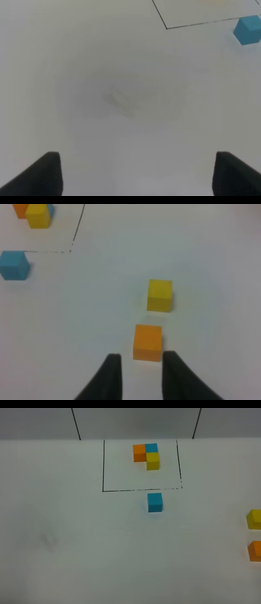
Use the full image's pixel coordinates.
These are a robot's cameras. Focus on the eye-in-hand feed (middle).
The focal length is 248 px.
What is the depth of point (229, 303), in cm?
45.2
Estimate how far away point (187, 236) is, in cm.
57.5
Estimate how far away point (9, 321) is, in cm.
43.0
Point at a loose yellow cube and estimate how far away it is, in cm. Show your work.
Location: (159, 295)
Endpoints: (158, 311), (161, 279)
Size in the image = √((161 − 158)² + (311 − 279)²) = 32 px
Physical size ≈ 5.6 cm
Depth = focal length × physical size ÷ size in the image = 248 × 5.6 ÷ 32 = 43.4 cm
